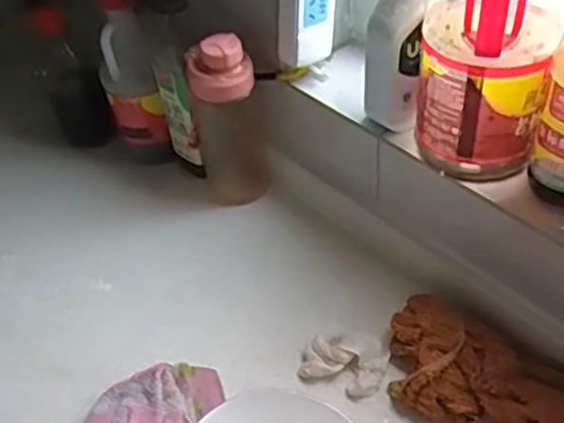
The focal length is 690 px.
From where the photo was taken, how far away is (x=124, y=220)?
85.7 cm

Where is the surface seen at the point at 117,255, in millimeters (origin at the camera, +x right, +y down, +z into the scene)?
(-191, 52, 802)

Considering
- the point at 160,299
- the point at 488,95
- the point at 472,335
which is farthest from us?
the point at 160,299

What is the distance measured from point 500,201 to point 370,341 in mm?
177

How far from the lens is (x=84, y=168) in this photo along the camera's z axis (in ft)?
3.215

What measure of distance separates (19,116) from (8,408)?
467 mm

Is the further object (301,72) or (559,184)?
(301,72)

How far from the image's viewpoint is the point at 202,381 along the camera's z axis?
637 millimetres

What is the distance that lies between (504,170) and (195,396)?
348 millimetres

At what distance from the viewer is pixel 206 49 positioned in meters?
0.710

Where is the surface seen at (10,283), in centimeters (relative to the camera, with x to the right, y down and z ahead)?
(-30.6, 8.2, 78.4)

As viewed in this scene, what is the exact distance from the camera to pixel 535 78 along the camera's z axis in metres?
0.550

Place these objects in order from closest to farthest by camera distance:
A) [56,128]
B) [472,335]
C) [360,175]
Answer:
[472,335] < [360,175] < [56,128]

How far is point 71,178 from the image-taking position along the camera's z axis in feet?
3.219

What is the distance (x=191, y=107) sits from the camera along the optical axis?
0.789 m

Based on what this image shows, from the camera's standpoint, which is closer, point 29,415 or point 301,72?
point 29,415

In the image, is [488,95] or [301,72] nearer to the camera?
[488,95]

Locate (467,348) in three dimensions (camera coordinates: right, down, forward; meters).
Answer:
(0.169, 0.125, 0.611)

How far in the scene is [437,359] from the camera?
60.0 cm

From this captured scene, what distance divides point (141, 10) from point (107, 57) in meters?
0.071

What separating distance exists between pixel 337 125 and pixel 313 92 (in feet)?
0.187

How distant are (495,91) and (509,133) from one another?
0.165 ft

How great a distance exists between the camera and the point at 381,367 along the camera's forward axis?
639 millimetres
